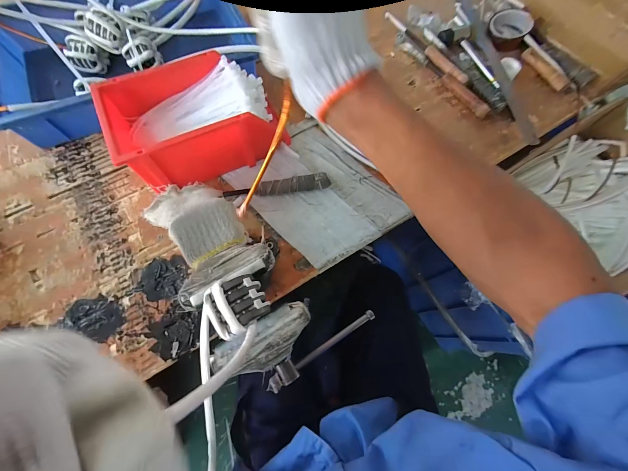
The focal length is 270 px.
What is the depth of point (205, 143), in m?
0.387
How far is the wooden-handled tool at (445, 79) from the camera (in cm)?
58.0
